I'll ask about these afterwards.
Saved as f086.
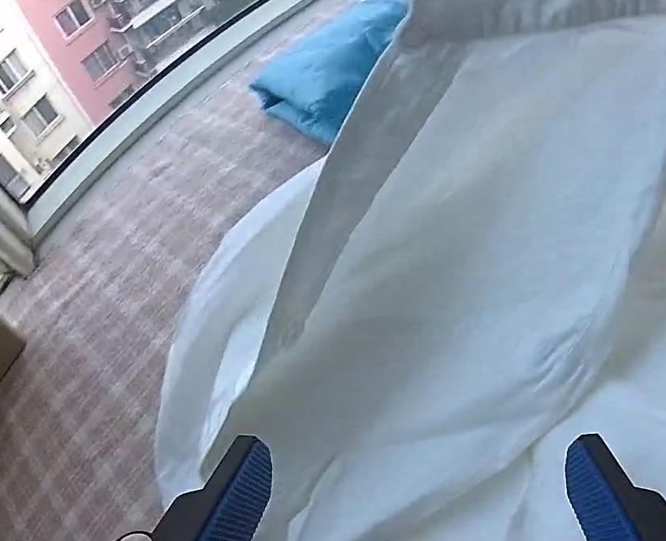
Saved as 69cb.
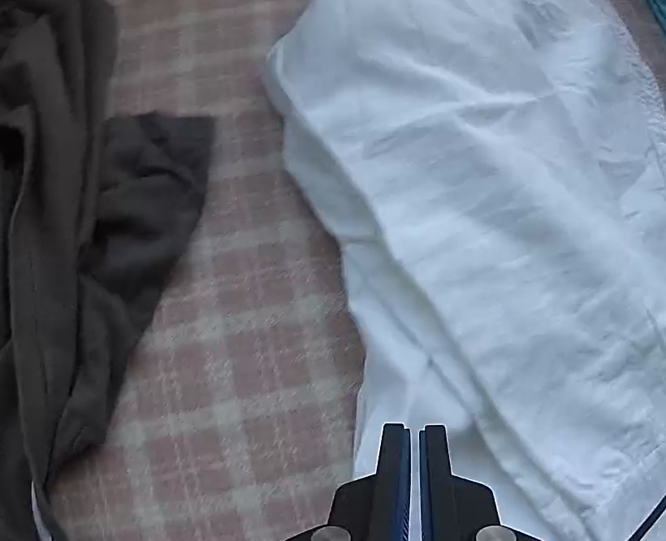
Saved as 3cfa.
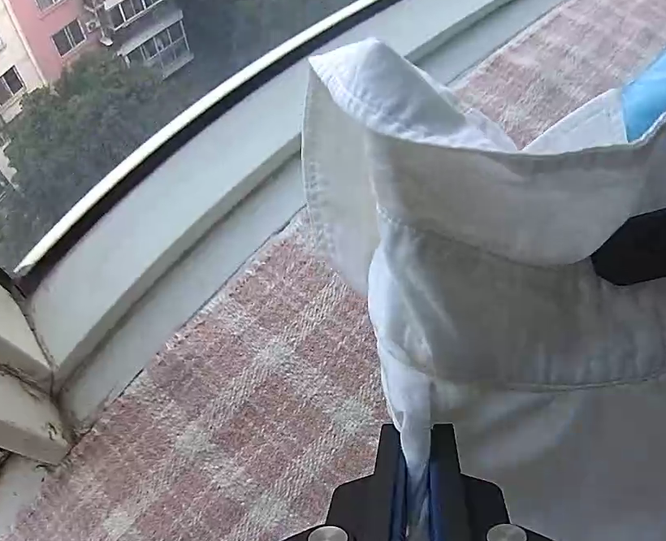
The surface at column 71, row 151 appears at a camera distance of 9 inches.
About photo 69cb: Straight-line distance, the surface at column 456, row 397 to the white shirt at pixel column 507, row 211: 4 inches.
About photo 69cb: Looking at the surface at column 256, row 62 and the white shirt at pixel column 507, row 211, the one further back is the surface at column 256, row 62.
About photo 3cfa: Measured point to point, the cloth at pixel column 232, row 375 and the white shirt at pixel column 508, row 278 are 4 inches apart.
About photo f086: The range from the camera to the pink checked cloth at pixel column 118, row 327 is 14 inches.
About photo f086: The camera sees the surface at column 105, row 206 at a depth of 18 inches.
